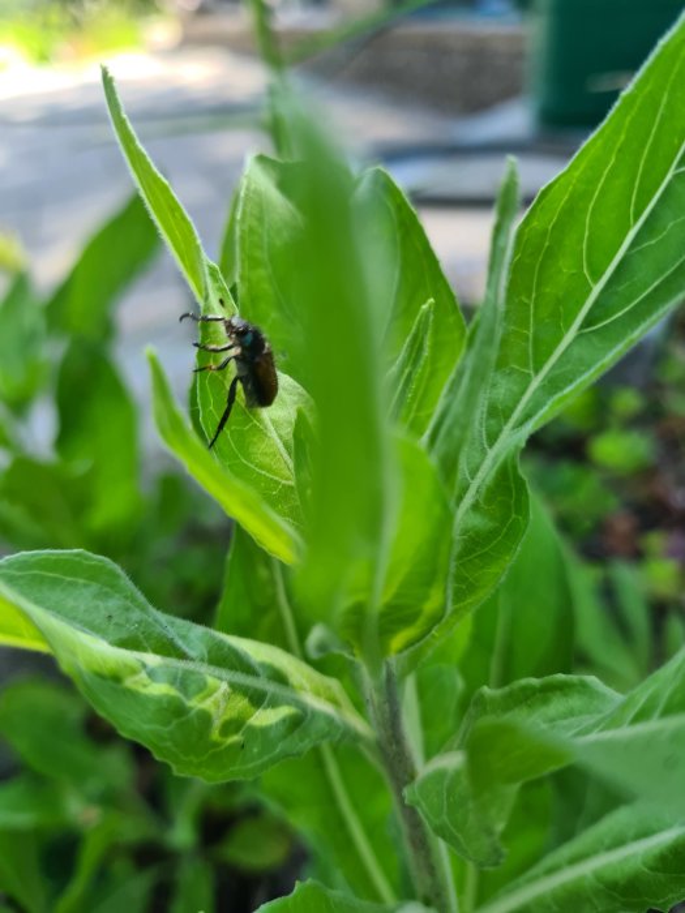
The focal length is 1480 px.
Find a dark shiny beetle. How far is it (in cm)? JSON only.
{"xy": [244, 363], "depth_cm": 13.9}
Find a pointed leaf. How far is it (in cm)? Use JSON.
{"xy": [407, 288], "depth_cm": 14.9}
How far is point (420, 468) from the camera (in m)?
0.112
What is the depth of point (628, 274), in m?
0.141
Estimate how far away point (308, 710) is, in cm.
14.0
